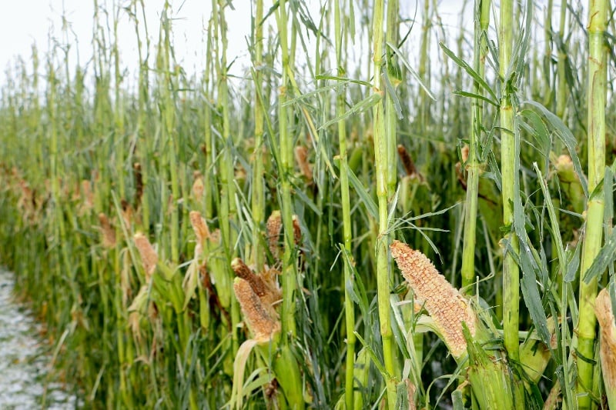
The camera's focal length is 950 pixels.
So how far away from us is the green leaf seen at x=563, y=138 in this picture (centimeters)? Depth: 112.8 cm.
